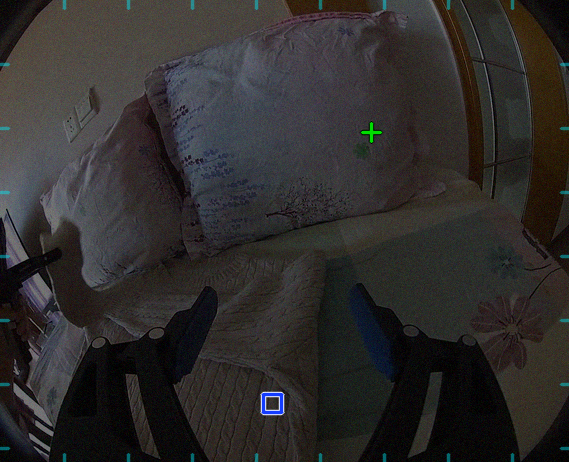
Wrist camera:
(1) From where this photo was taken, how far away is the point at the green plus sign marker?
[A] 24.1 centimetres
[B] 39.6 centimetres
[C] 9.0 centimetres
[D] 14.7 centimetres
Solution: [A] 24.1 centimetres
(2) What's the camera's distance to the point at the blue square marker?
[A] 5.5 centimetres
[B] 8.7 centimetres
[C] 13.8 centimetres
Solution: [C] 13.8 centimetres
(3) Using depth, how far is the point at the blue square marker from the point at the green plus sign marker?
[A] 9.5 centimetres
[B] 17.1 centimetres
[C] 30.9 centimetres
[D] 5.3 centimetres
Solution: [C] 30.9 centimetres
